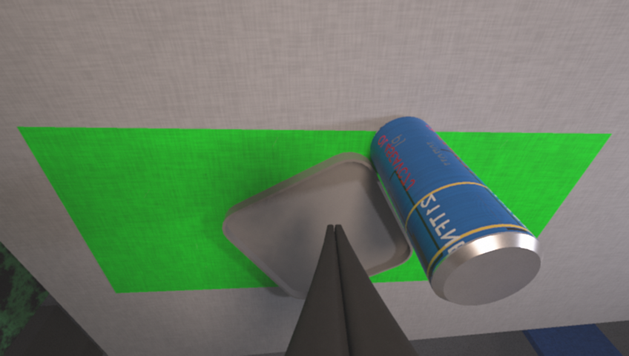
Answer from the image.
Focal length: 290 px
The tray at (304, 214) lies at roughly 27.8 centimetres from the camera.
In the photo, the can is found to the right of the gripper.
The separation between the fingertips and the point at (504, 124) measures 18.9 centimetres.
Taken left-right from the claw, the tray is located 1.9 centimetres left.
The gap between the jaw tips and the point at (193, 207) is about 16.5 centimetres.
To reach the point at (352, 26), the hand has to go right.
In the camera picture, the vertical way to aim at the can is up.
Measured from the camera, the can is 13.7 centimetres away.
